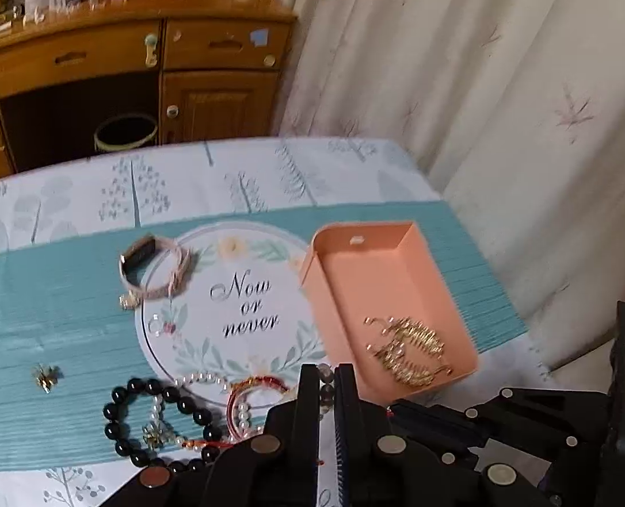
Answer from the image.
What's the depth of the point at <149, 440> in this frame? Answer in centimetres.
22 centimetres

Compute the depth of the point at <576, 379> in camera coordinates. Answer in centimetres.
33 centimetres

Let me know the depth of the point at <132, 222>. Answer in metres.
0.35 metres

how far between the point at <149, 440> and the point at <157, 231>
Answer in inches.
8 inches

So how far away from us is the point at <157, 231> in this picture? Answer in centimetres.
35 centimetres

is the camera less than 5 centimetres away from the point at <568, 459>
No

